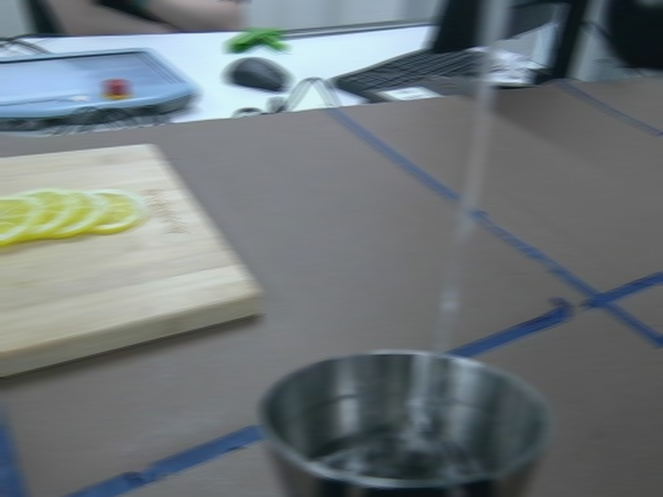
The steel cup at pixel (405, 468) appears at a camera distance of 137 millimeters.
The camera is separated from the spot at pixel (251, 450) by 308 millimeters.
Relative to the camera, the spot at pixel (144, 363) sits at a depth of 351 millimeters.
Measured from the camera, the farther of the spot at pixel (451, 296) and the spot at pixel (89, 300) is the spot at pixel (451, 296).
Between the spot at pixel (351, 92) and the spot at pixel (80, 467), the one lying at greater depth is the spot at pixel (351, 92).
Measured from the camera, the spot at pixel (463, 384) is 141 millimeters away.
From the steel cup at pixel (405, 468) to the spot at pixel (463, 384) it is 23 millimeters.
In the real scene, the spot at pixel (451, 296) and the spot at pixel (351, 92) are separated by 726 millimeters, point to point.
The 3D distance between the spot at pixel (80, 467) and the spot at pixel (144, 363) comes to 74 millimeters.
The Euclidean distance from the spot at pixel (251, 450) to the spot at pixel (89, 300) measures 137 millimeters.
